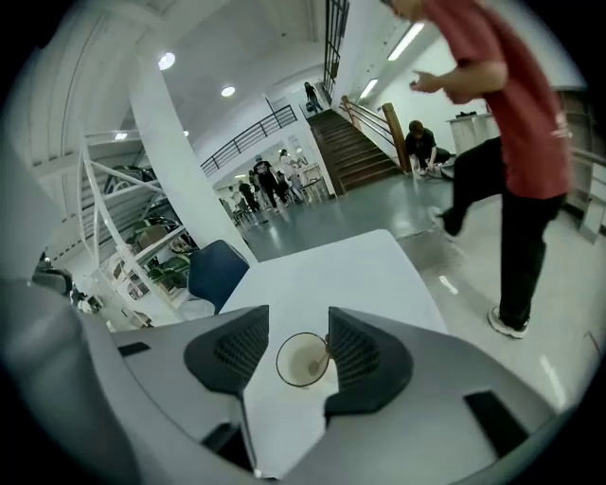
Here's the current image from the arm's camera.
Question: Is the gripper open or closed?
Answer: The gripper is open.

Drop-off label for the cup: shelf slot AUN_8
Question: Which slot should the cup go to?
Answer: The cup should go to shelf slot AUN_8.

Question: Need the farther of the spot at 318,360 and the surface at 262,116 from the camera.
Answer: surface at 262,116

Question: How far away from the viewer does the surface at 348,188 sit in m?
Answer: 2.69

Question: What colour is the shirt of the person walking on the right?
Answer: Faded red

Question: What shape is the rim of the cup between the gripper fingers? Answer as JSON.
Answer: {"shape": "round"}

